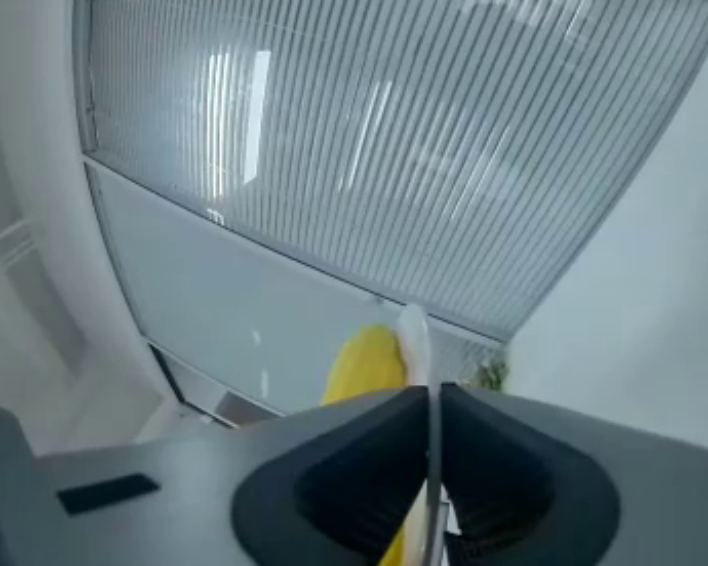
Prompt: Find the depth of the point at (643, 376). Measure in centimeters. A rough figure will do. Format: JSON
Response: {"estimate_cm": 29}

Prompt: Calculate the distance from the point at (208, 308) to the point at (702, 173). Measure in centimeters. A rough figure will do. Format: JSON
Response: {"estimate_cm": 145}

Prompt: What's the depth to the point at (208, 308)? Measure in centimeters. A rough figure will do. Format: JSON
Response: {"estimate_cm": 121}

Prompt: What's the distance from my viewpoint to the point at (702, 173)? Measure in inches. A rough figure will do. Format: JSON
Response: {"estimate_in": 9}

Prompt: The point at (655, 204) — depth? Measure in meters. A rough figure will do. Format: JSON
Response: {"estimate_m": 0.33}

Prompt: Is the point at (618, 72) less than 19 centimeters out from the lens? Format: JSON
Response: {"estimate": false}

